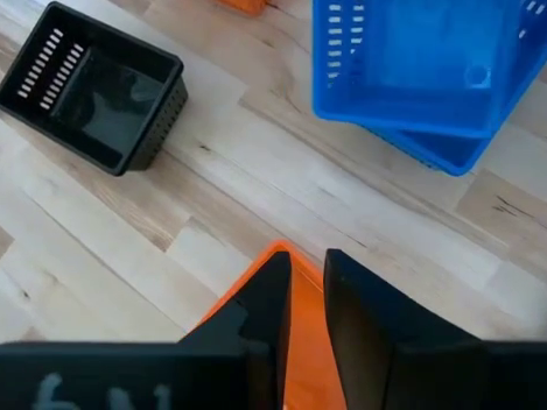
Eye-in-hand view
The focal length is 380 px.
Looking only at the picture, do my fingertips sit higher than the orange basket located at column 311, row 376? yes
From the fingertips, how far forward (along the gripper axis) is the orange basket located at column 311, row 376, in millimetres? 147
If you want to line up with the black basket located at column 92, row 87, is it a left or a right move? left
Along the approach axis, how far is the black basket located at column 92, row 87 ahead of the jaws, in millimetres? 315
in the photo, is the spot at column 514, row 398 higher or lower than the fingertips lower
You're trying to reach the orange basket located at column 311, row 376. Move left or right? right
